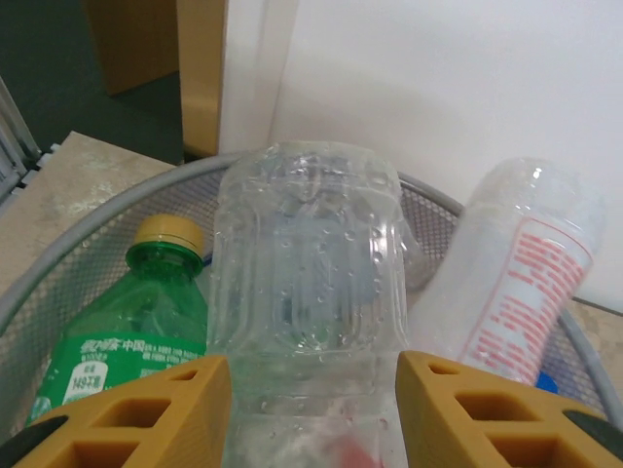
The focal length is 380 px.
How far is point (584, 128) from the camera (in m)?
0.357
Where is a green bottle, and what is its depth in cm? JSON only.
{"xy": [143, 327], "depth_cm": 12.2}
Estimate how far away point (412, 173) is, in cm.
45.8
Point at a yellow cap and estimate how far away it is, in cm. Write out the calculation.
Location: (159, 228)
Endpoints: (139, 227), (202, 238)
Size in the image = sqrt((202 - 139)^2 + (238 - 227)^2) = 64 px
Real size: about 2.7 cm
Depth = focal length * real size / size in the image = 380 * 2.7 / 64 = 16.0 cm
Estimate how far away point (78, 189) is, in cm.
46.1
